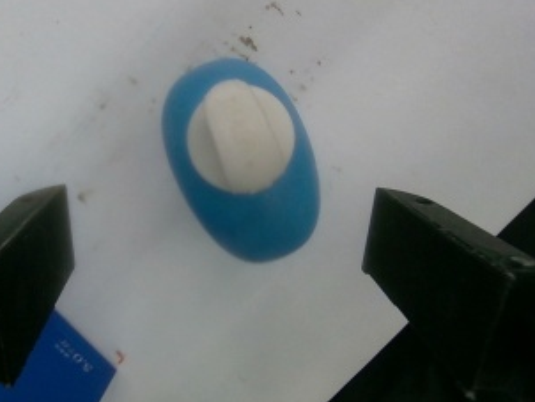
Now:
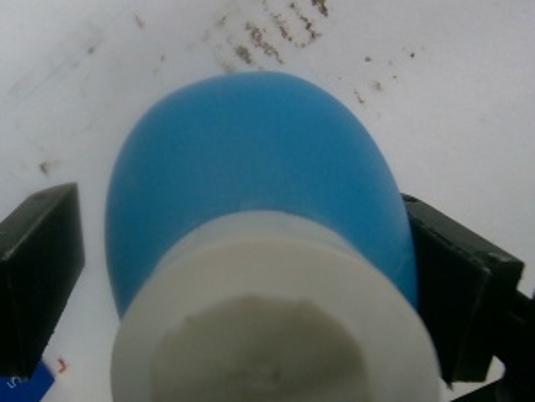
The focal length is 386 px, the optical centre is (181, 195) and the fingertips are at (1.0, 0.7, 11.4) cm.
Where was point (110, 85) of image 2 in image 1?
[120, 127]
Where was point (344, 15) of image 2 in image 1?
[268, 47]
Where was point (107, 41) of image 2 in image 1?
[113, 98]
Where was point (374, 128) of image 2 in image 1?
[309, 116]
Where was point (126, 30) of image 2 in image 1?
[125, 88]
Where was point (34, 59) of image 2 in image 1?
[62, 121]
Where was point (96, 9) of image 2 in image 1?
[101, 79]
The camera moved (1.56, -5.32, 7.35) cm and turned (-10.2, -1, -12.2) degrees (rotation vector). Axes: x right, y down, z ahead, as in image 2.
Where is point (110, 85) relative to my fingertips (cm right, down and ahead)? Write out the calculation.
Match in image 1: (120, 127)
Lens distortion: small
Corrected for the turn = (120, 127) rotated by (10.2, 1, 12.2) degrees = (148, 42)
Parallax in y = 42 - 85 = -43 px
Pixels from centre = 42 - 195 = -153 px
Depth = (focal length × move down - pixels from centre × move ahead) / parallax = (386 × (-5.32) - (-153) × 7.35) / (-43) = (-2053.52 - (-1124.55)) / (-43) = -928.97 / (-43) = 21.6 cm
Right of the camera = (x - centre x) × depth / focal length = (110 - 181) × 21.6 / 386 = -4.0 cm
Down from the camera = (y - centre y) × depth / focal length = (85 - 195) × 21.6 / 386 = -6.2 cm
From the fingertips = (right, down, depth) - fingertips = (-4.0, -6.2, 21.6) - (1.0, 0.7, 11.4) = (-5.0, -6.9, 10.2) cm
Between the fingers? no
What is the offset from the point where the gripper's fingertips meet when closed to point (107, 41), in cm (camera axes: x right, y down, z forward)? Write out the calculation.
Match in image 1: (113, 98)
Lens distortion: small
Corrected for the turn = (113, 98) rotated by (10.2, 1, 12.2) degrees = (147, 9)
Parallax in x = 147 - 107 = 40 px
Pixels from centre = 147 - 181 = -34 px
Depth = (focal length × move right - pixels from centre × move ahead) / parallax = (386 × 1.56 - (-34) × 7.35) / 40 = (602.16 - (-249.9)) / 40 = 852.06 / 40 = 21.3 cm
Right of the camera = (x - centre x) × depth / focal length = (107 - 181) × 21.3 / 386 = -4.1 cm
Down from the camera = (y - centre y) × depth / focal length = (41 - 195) × 21.3 / 386 = -8.5 cm
From the fingertips = (right, down, depth) - fingertips = (-4.1, -8.5, 21.3) - (1.0, 0.7, 11.4) = (-5.1, -9.2, 9.9) cm
Between the fingers? no
